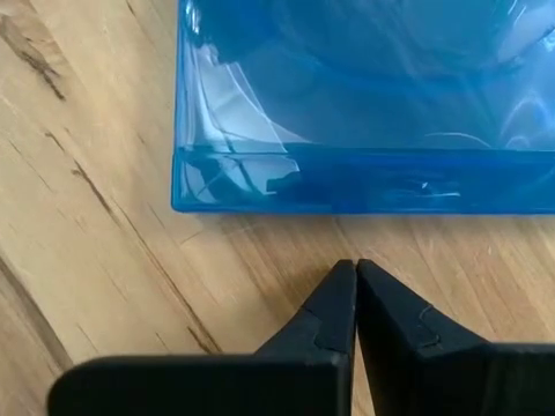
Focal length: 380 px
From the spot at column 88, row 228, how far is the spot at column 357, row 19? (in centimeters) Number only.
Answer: 10.1
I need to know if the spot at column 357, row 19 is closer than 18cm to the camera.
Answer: Yes
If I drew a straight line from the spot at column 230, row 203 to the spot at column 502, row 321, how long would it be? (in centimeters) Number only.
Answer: 8.9
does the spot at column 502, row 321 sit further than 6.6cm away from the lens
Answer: Yes
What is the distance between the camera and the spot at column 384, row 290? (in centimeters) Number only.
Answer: 7.9
